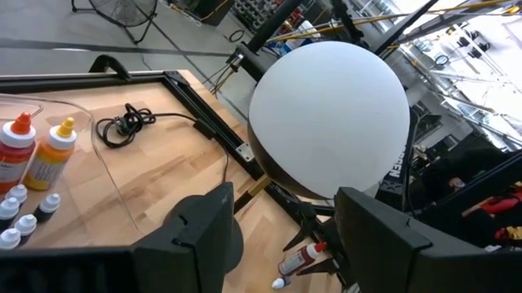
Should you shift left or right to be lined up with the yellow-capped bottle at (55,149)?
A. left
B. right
A. left

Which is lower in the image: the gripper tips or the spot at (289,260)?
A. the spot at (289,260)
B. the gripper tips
A. the spot at (289,260)

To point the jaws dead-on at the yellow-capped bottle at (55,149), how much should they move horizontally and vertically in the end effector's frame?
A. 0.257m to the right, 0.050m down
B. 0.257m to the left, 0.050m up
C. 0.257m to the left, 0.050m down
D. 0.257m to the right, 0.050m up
C. 0.257m to the left, 0.050m down

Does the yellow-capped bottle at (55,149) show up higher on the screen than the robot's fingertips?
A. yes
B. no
A. yes

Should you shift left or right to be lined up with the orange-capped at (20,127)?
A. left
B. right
A. left

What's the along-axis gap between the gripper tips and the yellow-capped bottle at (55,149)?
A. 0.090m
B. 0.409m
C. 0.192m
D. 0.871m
C. 0.192m

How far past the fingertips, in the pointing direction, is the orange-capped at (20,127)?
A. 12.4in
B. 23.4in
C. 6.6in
C. 6.6in

